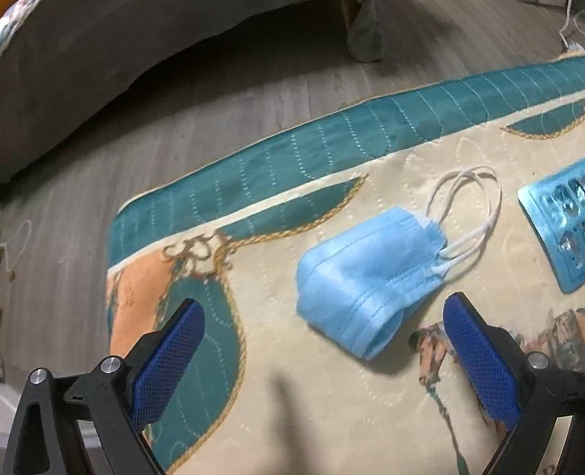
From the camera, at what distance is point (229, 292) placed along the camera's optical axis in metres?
0.177

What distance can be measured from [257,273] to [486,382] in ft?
0.437

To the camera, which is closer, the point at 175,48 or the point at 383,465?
the point at 383,465

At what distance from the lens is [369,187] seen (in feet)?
0.558

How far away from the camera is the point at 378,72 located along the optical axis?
1.703 ft

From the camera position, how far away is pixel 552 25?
440 millimetres

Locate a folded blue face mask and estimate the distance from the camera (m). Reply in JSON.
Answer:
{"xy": [369, 269], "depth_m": 0.132}

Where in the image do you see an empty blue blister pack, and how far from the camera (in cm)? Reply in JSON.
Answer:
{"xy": [579, 220], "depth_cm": 11.7}

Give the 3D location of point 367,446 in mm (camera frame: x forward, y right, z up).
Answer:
(124, 34, -108)

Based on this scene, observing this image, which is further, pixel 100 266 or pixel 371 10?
pixel 100 266

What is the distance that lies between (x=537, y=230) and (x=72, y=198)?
95.2 centimetres

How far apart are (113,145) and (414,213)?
82.3 centimetres

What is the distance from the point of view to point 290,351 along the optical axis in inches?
6.17

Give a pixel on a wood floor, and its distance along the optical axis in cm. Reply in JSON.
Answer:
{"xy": [226, 97], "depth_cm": 61.7}

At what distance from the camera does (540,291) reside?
0.123m

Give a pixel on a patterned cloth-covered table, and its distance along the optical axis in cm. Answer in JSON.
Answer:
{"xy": [325, 432], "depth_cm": 13.3}

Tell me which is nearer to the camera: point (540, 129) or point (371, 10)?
point (540, 129)

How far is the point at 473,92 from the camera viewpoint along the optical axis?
16.5 cm

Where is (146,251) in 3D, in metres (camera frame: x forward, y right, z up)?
(0.200, -0.105, -0.011)

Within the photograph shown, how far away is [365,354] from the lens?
0.123m

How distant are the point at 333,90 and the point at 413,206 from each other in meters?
0.456

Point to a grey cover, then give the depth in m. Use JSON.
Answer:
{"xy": [153, 23], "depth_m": 0.476}
